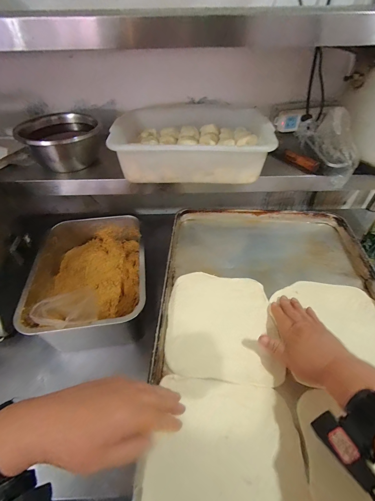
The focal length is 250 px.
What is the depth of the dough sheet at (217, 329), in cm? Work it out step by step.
Edge pixels: (166, 366), (284, 367)
Actual size ≈ 20.7 cm
Apparent size = √((284 − 166)² + (367 − 366)²) = 118 px
Depth = focal length × actual size ÷ apparent size = 250 × 20.7 ÷ 118 = 43.9 cm
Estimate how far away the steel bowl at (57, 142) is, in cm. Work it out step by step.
Edge pixels: (12, 134), (100, 134)
Actual size ≈ 22.3 cm
Apparent size = 100 − 12 = 88 px
Depth = focal length × actual size ÷ apparent size = 250 × 22.3 ÷ 88 = 63.4 cm
